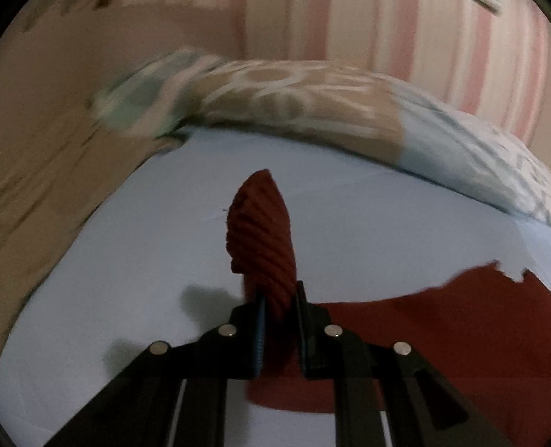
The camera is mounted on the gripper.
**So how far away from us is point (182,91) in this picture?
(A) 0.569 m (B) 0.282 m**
(A) 0.569 m

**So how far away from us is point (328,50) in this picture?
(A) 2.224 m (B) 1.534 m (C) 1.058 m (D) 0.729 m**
(C) 1.058 m

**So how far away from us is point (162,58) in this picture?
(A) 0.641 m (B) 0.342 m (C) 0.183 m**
(A) 0.641 m

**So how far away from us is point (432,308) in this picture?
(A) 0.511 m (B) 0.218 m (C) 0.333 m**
(B) 0.218 m

